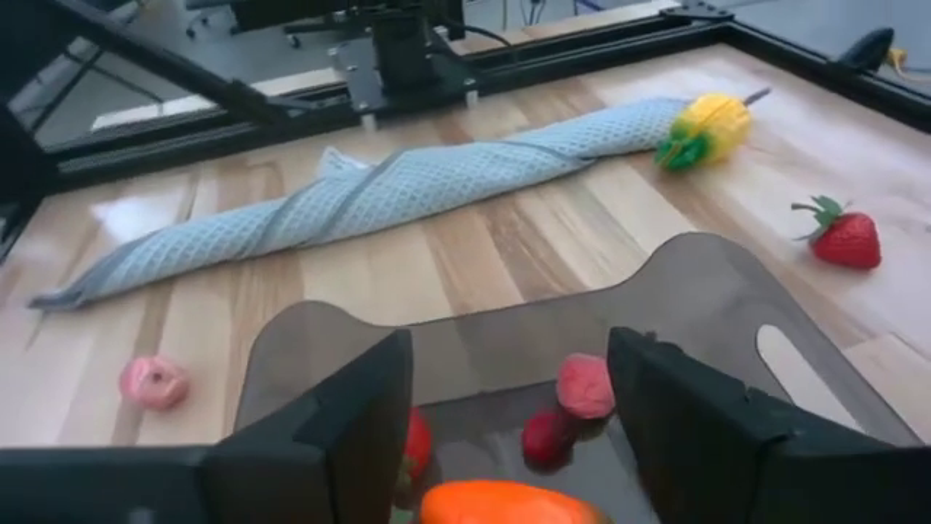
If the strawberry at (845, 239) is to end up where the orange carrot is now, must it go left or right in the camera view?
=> left
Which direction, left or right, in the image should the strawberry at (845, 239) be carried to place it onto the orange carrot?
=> left
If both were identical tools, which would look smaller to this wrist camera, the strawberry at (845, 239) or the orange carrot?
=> the strawberry
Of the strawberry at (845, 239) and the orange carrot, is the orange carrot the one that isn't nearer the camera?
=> no
